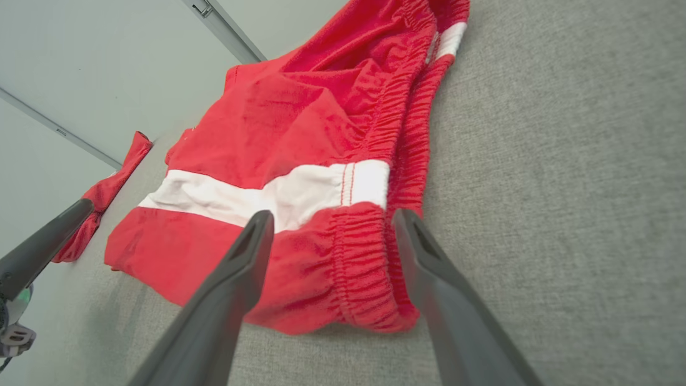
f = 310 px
Q1. Compute the depth of the spot at (588,357) in camera coordinates.
A1. around 8.8 centimetres

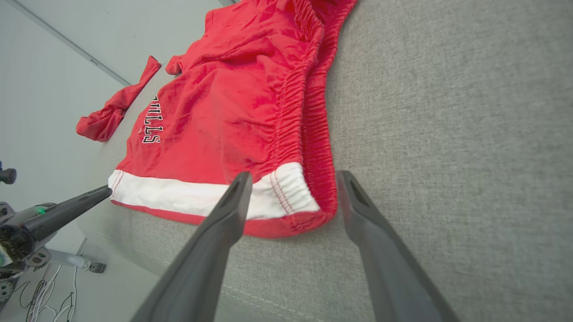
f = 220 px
Q2. Compute the depth of the spot at (175,283) in camera coordinates.
A2. around 5.7 centimetres

